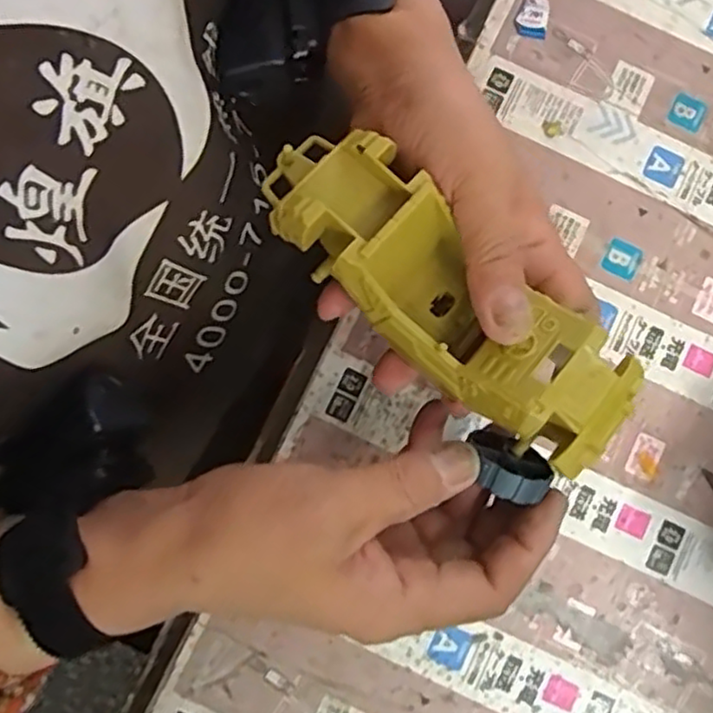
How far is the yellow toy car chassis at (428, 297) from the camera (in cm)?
27.8
